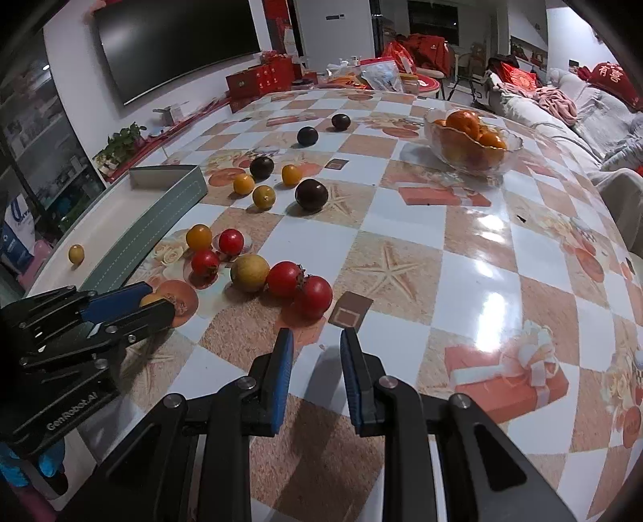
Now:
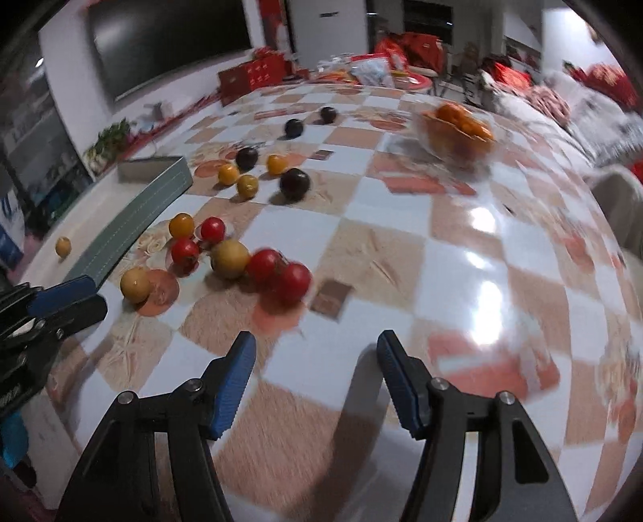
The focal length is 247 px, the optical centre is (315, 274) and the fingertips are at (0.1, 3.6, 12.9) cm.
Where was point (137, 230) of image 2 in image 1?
[152, 239]
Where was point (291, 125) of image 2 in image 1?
[305, 132]
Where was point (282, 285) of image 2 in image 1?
[303, 298]
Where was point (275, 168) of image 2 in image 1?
[291, 178]
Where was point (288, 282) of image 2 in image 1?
[308, 296]
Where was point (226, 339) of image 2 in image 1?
[249, 352]
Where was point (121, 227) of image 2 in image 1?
[137, 237]
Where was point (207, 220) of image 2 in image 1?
[226, 231]
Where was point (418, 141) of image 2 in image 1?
[431, 149]
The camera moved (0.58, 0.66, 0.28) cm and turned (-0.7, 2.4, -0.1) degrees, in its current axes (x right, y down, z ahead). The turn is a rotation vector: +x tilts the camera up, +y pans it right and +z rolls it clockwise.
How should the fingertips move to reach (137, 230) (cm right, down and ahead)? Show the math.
Same point in image 1: (152, 239)
Lens distortion: too large to triangulate
Depth by eye ≈ 19.1 cm
Right of the camera ≈ -17.3 cm
Down from the camera ≈ -4.3 cm
From the fingertips = (right, down, depth) - fingertips = (-17.3, -4.3, 19.1) - (0.1, 3.6, 12.9) = (-17.4, -7.9, 6.2) cm
Between the fingers? no
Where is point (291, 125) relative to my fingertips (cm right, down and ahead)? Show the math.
Same point in image 1: (305, 132)
Lens distortion: too large to triangulate
Depth by eye ≈ 27.0 cm
Right of the camera ≈ -3.0 cm
Down from the camera ≈ -18.9 cm
From the fingertips = (right, down, depth) - fingertips = (-3.0, -18.9, 27.0) - (0.1, 3.6, 12.9) = (-3.1, -22.5, 14.1) cm
Between the fingers? no
